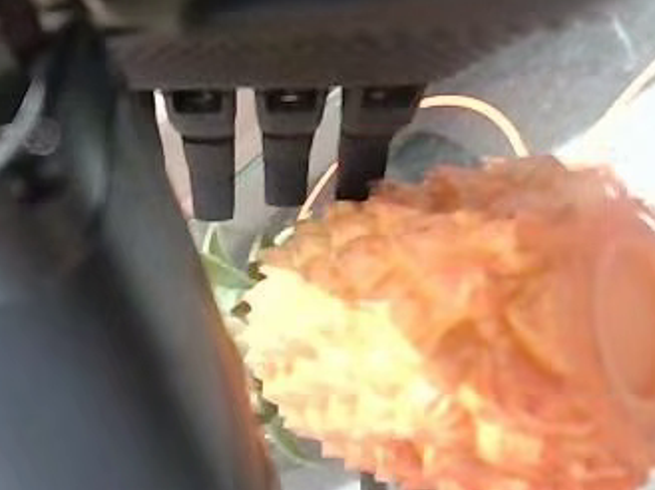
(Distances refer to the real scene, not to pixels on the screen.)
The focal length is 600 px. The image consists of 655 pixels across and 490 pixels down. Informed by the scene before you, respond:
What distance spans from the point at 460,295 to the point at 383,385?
0.83 inches

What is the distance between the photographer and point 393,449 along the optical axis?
0.111m

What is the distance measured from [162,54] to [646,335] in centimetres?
10.6

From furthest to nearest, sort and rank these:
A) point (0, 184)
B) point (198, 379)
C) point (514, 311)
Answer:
1. point (514, 311)
2. point (198, 379)
3. point (0, 184)

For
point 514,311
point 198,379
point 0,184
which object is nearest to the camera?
point 0,184

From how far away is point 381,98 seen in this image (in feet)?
0.353

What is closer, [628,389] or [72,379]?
[72,379]

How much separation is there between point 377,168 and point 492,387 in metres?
0.051

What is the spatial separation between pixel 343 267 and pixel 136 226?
0.059m

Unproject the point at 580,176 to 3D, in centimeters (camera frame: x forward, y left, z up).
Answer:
(12.6, -4.8, 1.3)

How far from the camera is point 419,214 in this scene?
11.0 cm

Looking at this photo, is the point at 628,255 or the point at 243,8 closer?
the point at 243,8

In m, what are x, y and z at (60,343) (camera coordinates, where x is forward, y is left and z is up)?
(0.057, 0.027, -0.010)

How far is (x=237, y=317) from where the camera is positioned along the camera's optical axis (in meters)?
0.144

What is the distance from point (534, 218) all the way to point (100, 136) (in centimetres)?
8.0

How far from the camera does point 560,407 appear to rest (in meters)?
0.109

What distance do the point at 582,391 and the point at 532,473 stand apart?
0.054 feet

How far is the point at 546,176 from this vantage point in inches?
4.80

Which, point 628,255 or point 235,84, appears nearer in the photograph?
point 235,84

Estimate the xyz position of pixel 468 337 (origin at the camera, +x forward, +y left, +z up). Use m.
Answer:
(0.106, -0.023, -0.016)

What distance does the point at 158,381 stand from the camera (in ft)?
0.224

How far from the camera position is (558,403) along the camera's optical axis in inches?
4.30

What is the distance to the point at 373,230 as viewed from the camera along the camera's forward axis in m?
0.114
